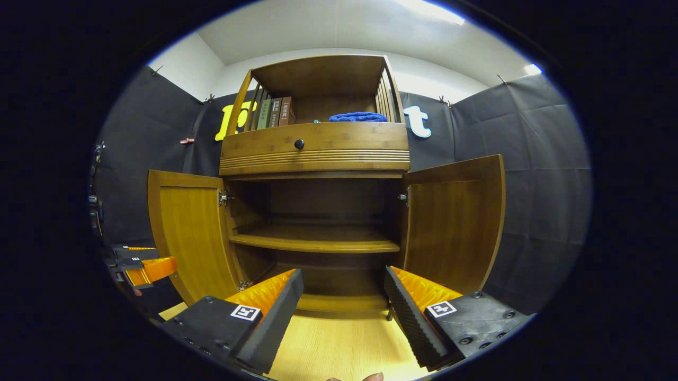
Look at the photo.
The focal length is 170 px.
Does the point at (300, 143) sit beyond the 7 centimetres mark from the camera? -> yes
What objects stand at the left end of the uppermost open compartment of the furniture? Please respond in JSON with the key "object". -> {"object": "books"}
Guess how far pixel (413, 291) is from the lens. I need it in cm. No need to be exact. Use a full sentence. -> The camera sees pixel (413, 291) at a depth of 8 centimetres.
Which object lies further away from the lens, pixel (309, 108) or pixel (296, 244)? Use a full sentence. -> Of pixel (309, 108) and pixel (296, 244), the one sitting further away is pixel (309, 108).
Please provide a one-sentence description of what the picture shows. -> A fisheye view shows a wooden cabinet with books and a blue cloth in its upper compartment, dark sheeting on the surrounding walls, and black and orange gripper jaws in the foreground.
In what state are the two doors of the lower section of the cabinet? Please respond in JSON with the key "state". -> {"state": "open"}
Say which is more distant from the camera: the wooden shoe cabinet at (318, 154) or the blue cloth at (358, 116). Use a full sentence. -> In this photo, of the wooden shoe cabinet at (318, 154) and the blue cloth at (358, 116), the more distant one is the blue cloth.
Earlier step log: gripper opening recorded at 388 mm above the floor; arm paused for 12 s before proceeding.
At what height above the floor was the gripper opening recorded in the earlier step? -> 388 mm
